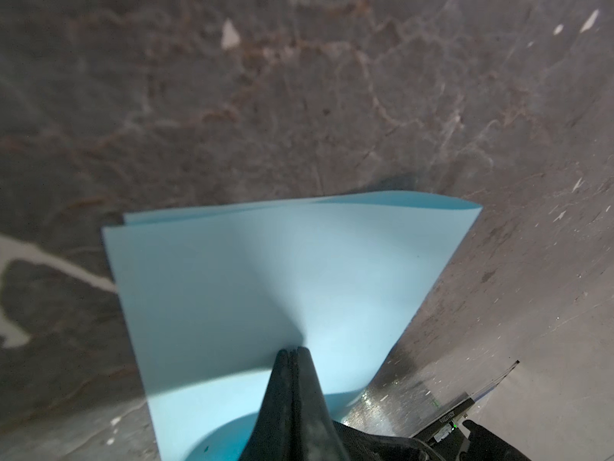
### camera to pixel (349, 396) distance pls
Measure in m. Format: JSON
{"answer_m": 0.152}

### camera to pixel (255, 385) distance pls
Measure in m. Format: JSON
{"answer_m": 0.096}

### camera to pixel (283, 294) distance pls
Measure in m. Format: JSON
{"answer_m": 0.076}

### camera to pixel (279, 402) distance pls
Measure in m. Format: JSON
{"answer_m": 0.072}

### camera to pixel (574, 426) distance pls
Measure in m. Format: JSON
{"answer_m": 0.587}

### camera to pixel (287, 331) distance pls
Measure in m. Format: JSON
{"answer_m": 0.087}

